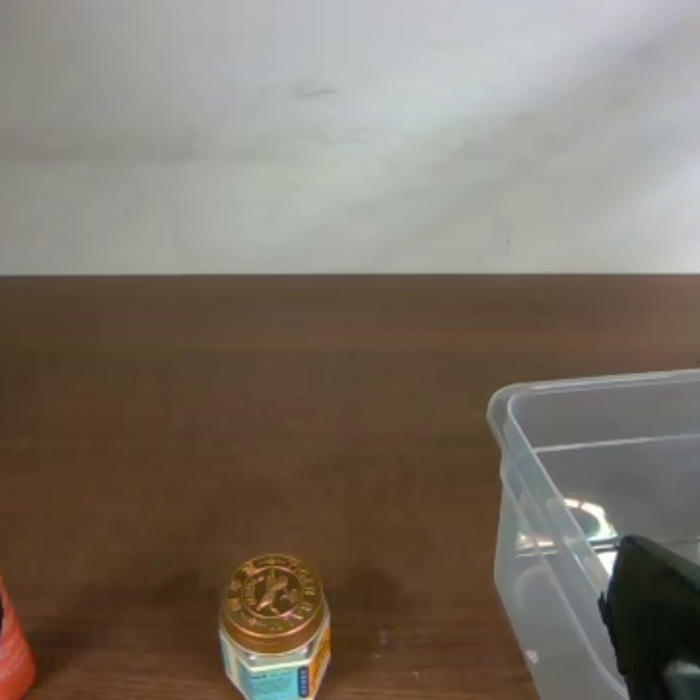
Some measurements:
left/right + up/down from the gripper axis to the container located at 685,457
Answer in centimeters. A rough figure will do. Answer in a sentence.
It's 19 centimeters to the right and 11 centimeters down in the gripper's frame.
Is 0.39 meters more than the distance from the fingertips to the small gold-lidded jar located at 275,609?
Yes
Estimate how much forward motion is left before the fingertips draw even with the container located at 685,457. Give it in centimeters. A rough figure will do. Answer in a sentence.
The along-axis distance from the fingertips to the container located at 685,457 works out to 19 centimeters.
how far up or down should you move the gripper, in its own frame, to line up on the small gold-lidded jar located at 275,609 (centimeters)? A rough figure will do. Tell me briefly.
It's 12 centimeters down.
